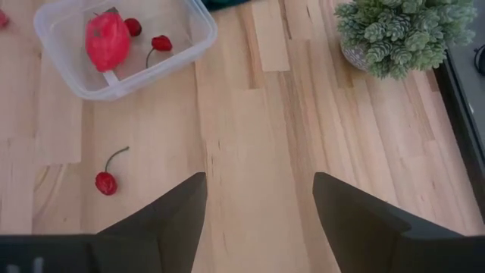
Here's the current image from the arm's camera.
From the camera's view, to sweep the red strawberry-like toy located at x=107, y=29 away from the gripper, do you sweep to the left?
1) yes
2) no
Answer: 1)
Should a planner that only sees the right half of the picture be able to grasp the red berry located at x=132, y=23?
1) no
2) yes
Answer: 1)
